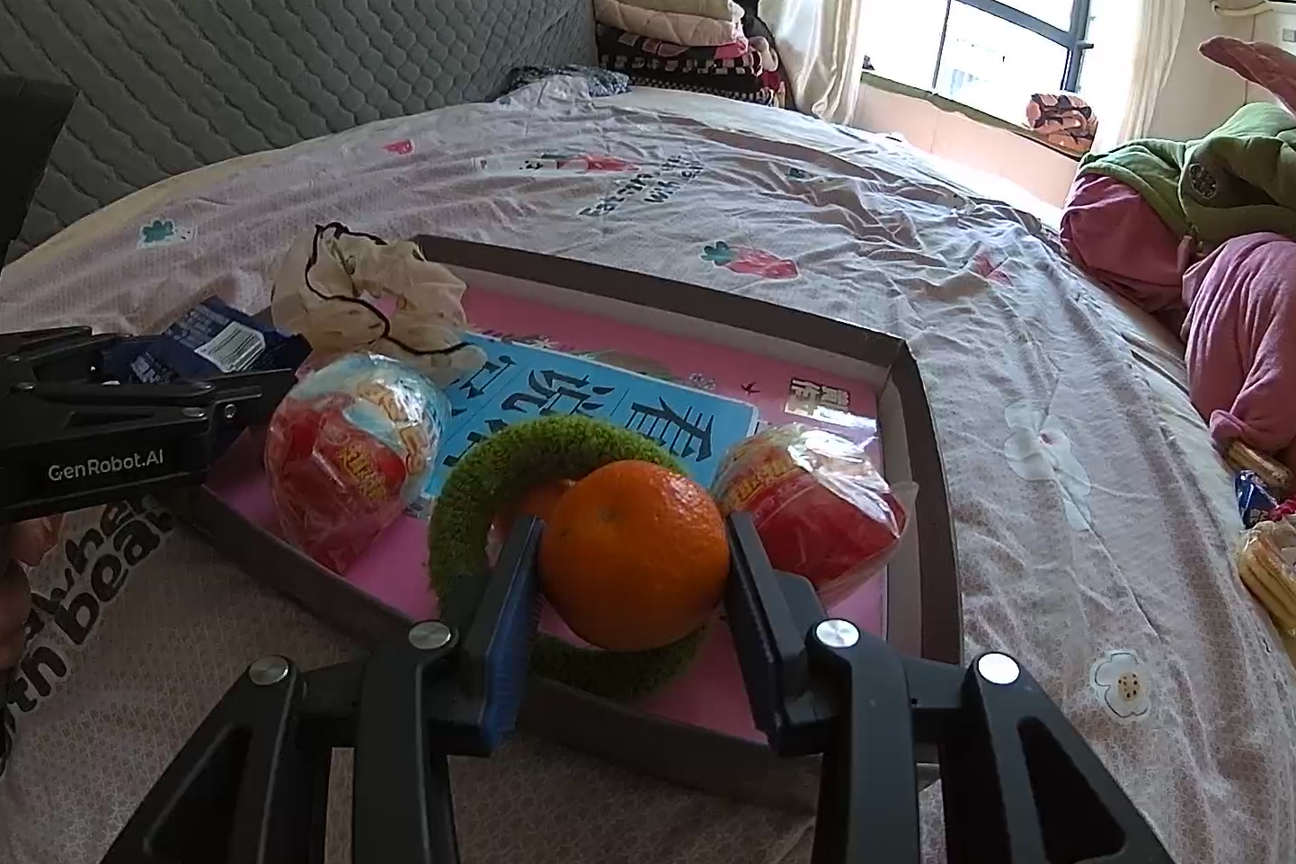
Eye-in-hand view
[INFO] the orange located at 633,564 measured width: 3.6 centimetres
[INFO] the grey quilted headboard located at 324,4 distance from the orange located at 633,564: 102.6 centimetres
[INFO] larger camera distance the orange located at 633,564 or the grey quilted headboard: the grey quilted headboard
